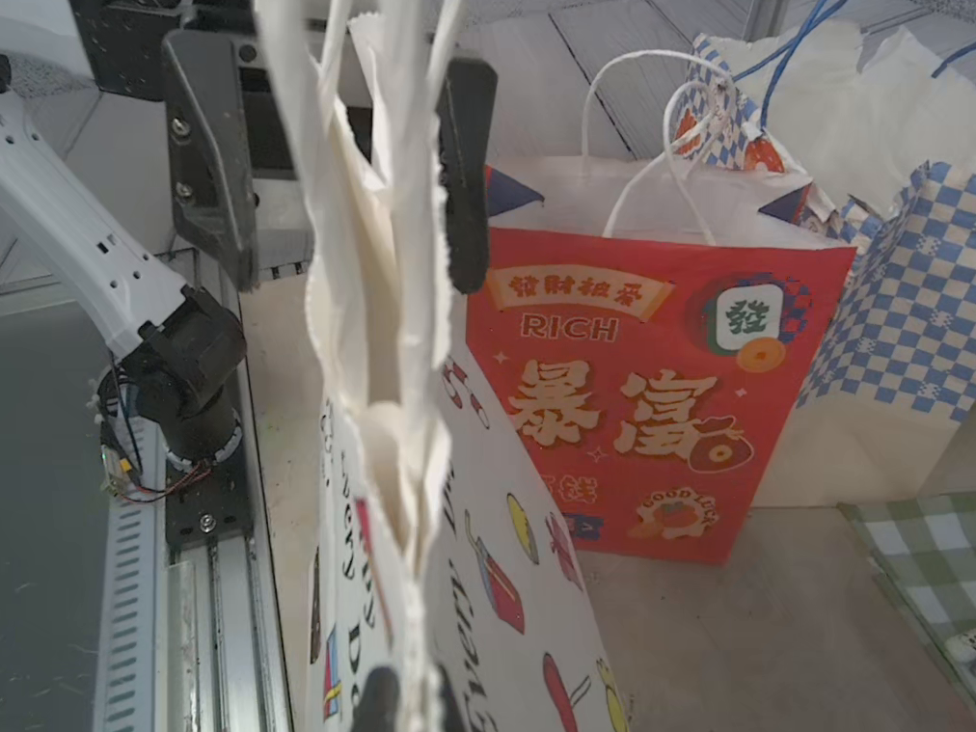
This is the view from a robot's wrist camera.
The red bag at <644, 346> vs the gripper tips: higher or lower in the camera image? higher
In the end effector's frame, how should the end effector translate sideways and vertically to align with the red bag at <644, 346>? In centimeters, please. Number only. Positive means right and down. (13.8, 10.6)
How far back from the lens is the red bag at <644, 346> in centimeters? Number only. 39.0
